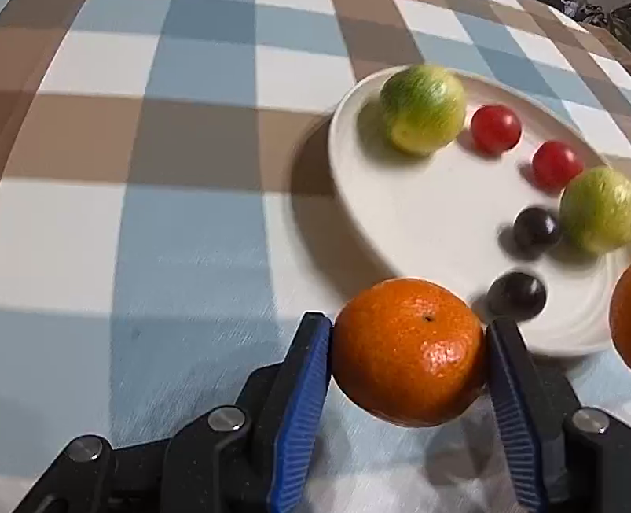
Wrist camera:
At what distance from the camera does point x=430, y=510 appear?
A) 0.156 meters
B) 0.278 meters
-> A
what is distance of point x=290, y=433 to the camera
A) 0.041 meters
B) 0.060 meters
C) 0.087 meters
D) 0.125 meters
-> C
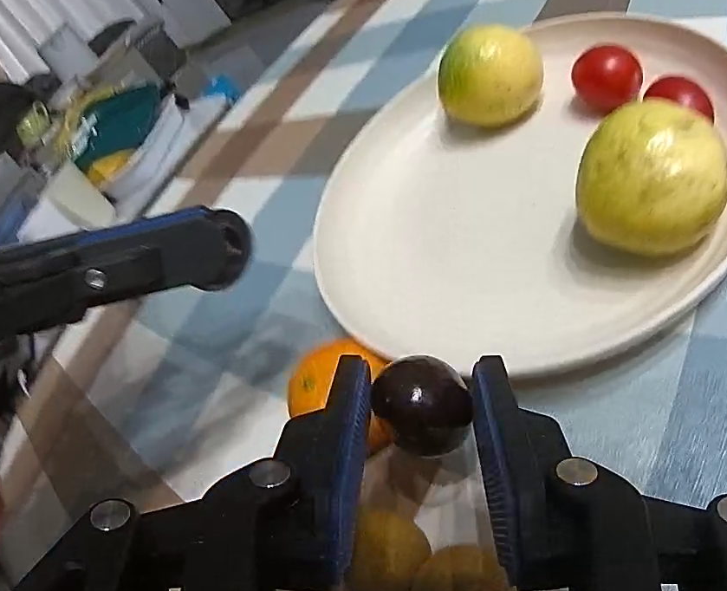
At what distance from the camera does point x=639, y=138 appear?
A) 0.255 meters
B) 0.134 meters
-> B
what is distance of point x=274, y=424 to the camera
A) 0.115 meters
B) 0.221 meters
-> B
